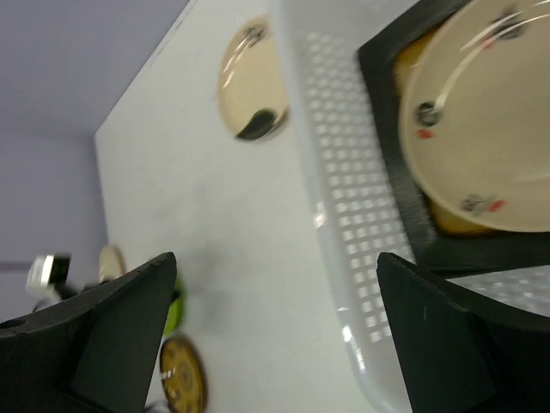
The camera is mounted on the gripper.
With the gripper as reference, the cream plate @ x=474, y=116 sits to the right.
From where the picture was taken, the cream plate @ x=474, y=116 is about 226 mm away.
To line the gripper up with the square dark-rimmed plate @ x=449, y=253, it needs to move 124 mm right.
To be level with the square dark-rimmed plate @ x=449, y=253, the gripper must still advance 53 mm.
